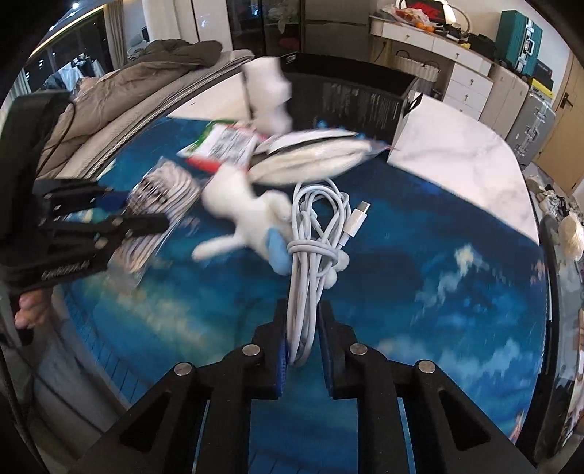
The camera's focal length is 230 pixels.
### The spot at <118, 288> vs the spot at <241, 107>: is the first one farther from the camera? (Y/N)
N

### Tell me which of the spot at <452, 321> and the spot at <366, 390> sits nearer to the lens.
The spot at <366, 390>

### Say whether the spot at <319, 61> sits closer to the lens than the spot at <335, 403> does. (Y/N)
N

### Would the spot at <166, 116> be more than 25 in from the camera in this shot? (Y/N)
N

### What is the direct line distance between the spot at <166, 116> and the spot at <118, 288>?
12.6 in

